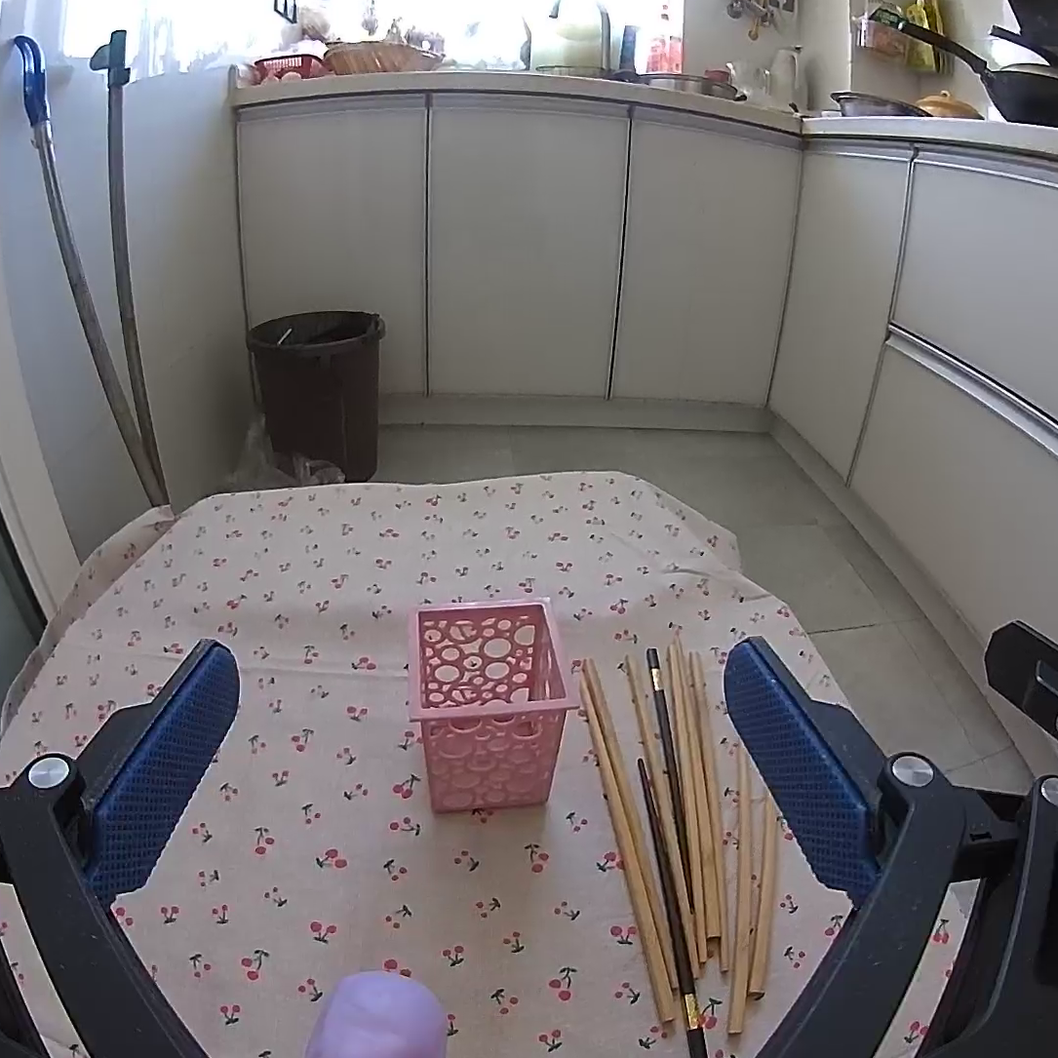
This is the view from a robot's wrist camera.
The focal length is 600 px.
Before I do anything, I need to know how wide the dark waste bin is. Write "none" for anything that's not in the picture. 220 mm.
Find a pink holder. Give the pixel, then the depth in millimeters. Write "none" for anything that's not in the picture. [490, 707], 255 mm
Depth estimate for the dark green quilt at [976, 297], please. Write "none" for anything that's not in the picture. none
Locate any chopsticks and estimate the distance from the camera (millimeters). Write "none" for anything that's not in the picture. [681, 829], 289 mm
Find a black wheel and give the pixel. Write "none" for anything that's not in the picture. none
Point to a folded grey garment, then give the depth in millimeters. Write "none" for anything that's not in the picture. none
